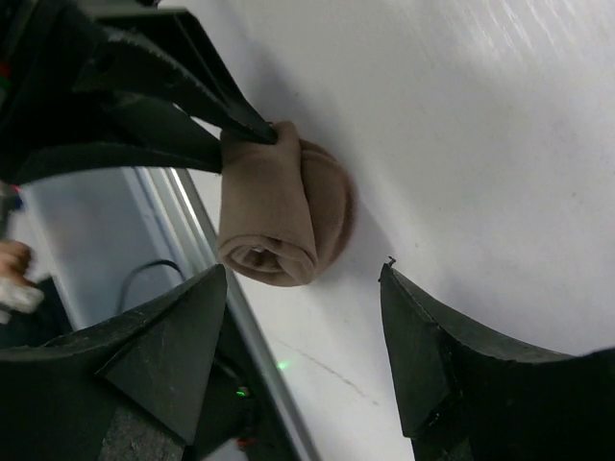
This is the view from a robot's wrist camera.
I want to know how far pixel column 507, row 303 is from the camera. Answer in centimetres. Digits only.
16.5
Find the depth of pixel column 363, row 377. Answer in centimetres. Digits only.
23.6
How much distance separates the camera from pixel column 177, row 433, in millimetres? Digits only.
100
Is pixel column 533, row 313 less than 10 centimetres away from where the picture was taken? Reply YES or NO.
NO
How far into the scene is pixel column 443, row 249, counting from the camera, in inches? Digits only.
7.1
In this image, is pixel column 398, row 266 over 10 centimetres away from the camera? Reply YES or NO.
YES
